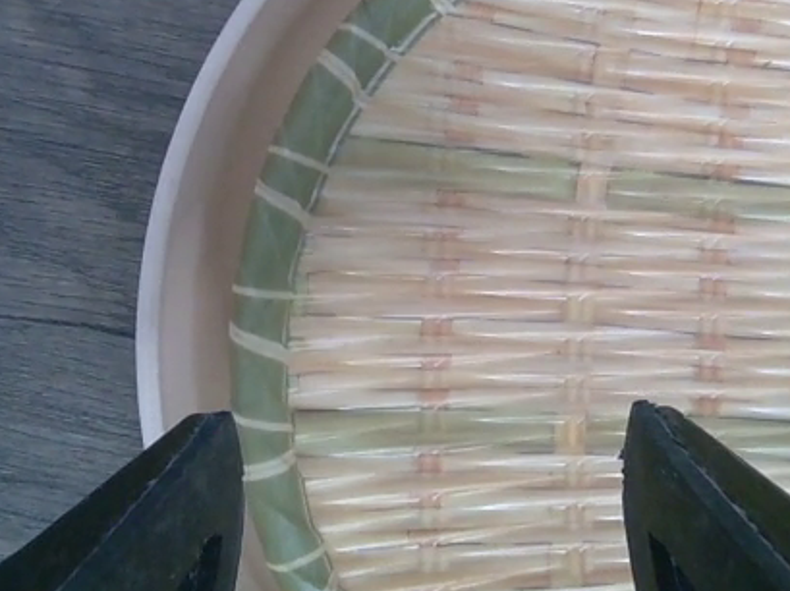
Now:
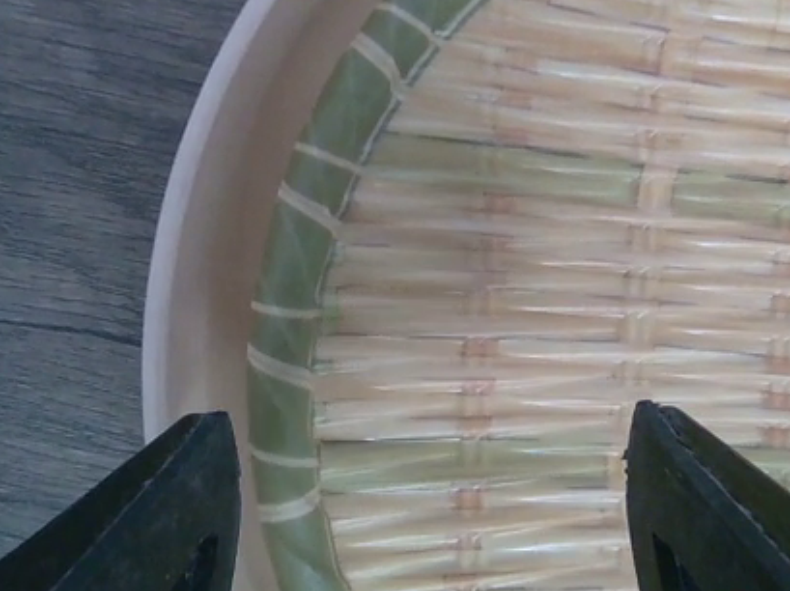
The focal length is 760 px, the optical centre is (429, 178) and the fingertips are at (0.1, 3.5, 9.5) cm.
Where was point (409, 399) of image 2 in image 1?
[374, 373]
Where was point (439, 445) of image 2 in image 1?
[402, 414]
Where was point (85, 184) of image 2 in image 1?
[81, 191]
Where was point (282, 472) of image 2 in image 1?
[260, 434]
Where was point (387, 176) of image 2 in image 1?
[351, 175]
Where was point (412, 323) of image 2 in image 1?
[376, 305]
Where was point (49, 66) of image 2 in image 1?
[47, 85]
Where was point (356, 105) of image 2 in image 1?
[322, 112]
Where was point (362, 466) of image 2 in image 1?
[332, 432]
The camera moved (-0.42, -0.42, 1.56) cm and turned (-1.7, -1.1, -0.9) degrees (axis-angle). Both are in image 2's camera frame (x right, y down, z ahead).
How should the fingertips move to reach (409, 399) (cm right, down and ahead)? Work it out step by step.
In image 1: (374, 373)
Lens distortion: small
Corrected for the turn = (374, 373) rotated by (1.7, 1.1, 0.9) degrees = (386, 348)
Parallax in y = 348 - 399 = -51 px
Pixels from centre = 348 - 178 = 170 px
Depth = (focal length · move down - pixels from centre · move ahead) / parallax = (760 · (-0.42) - 170 · 1.56) / (-51) = (-319.2 - 265.2) / (-51) = -584.4 / (-51) = 11.5 cm
Right of the camera = (x - centre x) · depth / focal length = (409 - 429) · 11.5 / 760 = -0.3 cm
Down from the camera = (y - centre y) · depth / focal length = (399 - 178) · 11.5 / 760 = 3.3 cm
From the fingertips = (right, down, depth) - fingertips = (-0.3, 3.3, 11.5) - (0.1, 3.5, 9.5) = (-0.4, -0.2, 2.0) cm
Would the fingertips close on that exact spot? no
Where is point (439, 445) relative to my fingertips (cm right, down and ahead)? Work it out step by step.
In image 1: (402, 414)
Lens distortion: small
Corrected for the turn = (402, 414) rotated by (1.7, 1.1, 0.9) degrees = (413, 389)
Parallax in y = 389 - 445 = -56 px
Pixels from centre = 389 - 178 = 211 px
Depth = (focal length · move down - pixels from centre · move ahead) / parallax = (760 · (-0.42) - 211 · 1.56) / (-56) = (-319.2 - 329.16) / (-56) = -648.36 / (-56) = 11.6 cm
Right of the camera = (x - centre x) · depth / focal length = (439 - 429) · 11.6 / 760 = 0.2 cm
Down from the camera = (y - centre y) · depth / focal length = (445 - 178) · 11.6 / 760 = 4.1 cm
From the fingertips = (right, down, depth) - fingertips = (0.2, 4.1, 11.6) - (0.1, 3.5, 9.5) = (0.1, 0.6, 2.1) cm
Would the fingertips close on that exact spot? no
